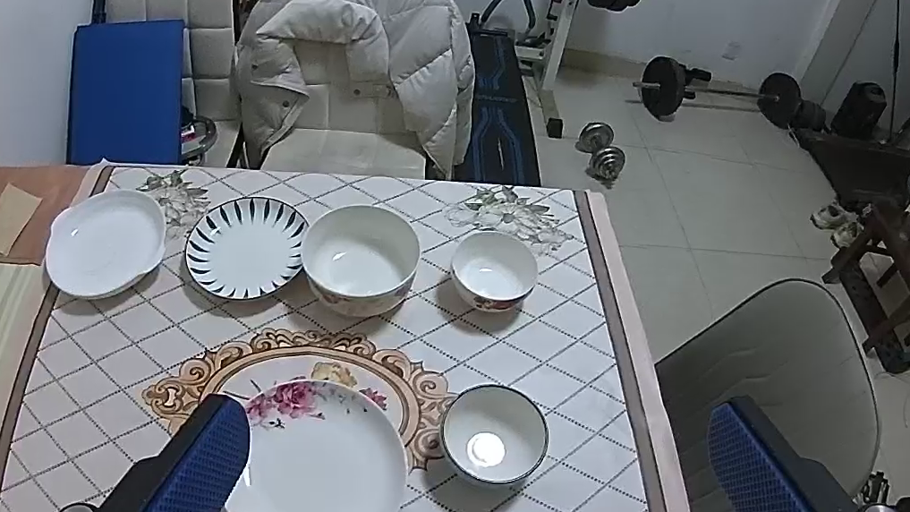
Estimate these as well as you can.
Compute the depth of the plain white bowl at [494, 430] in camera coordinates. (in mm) The distance between the lens and the plain white bowl at [494, 430] is 608mm.
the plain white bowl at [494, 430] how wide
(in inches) In reality, the plain white bowl at [494, 430] is 4.7in wide.
